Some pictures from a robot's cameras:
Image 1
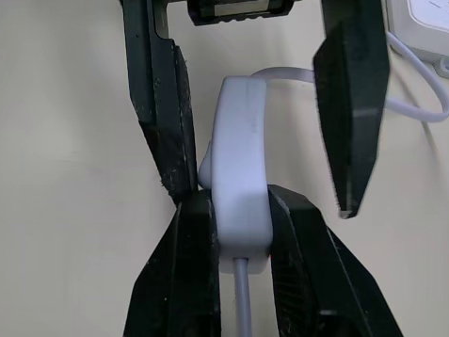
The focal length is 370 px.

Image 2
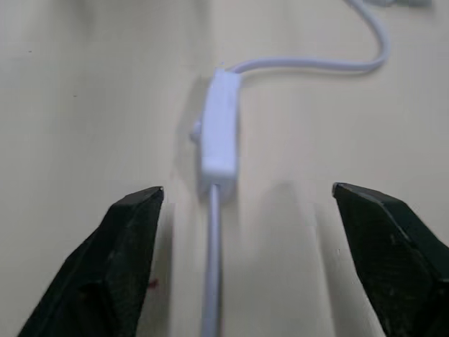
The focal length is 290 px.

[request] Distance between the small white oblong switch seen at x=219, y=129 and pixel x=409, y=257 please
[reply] ~78 millimeters
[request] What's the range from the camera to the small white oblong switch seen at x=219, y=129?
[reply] ~117 millimeters
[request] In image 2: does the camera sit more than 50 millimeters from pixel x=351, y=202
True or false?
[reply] true
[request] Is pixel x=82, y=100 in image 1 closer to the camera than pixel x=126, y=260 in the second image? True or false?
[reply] false
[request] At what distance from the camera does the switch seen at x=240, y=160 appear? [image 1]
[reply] ~92 millimeters
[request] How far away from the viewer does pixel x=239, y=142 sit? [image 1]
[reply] ~94 millimeters
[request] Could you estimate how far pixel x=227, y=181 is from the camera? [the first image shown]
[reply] ~89 millimeters
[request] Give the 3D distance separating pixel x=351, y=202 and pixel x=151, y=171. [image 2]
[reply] ~83 millimeters
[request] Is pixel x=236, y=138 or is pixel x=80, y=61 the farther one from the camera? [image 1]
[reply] pixel x=80, y=61
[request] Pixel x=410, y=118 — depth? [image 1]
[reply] ~234 millimeters
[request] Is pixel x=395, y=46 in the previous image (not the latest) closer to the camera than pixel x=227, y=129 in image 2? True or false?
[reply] false
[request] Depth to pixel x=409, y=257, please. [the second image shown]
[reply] ~64 millimeters
